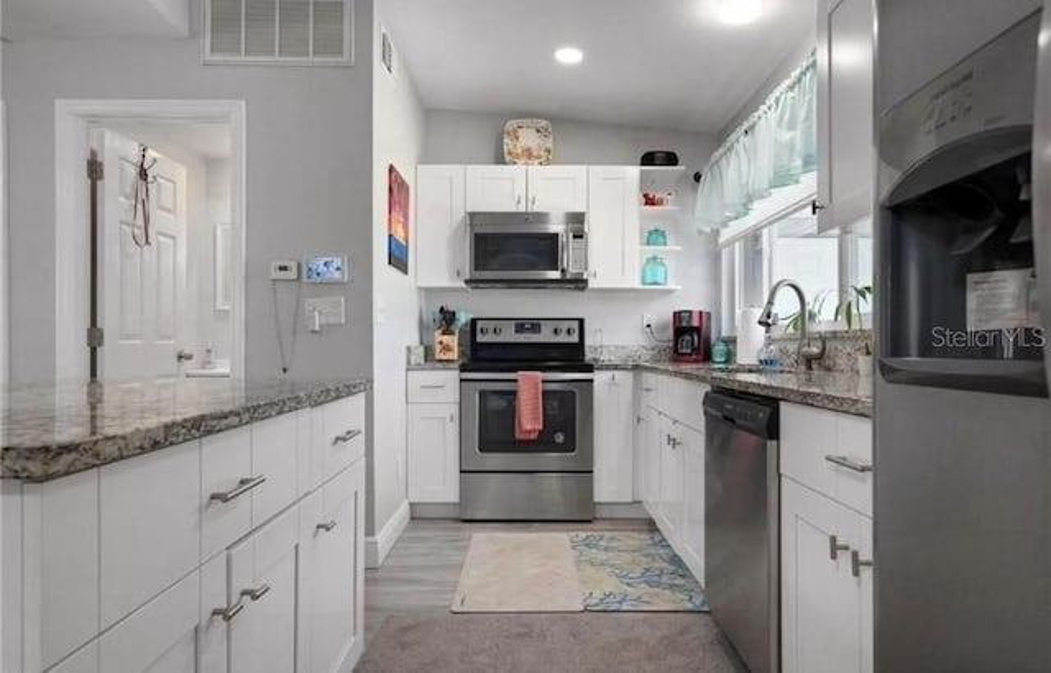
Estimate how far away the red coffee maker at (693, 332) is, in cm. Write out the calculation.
Opposite edges: (691, 309), (691, 362)
Real size: about 35.6 cm
Size in pixels = 362 - 309 = 53 px
Focal length: about 630 px
Distance from the camera = focal length * real size / size in pixels = 630 * 35.6 / 53 = 423.2 cm
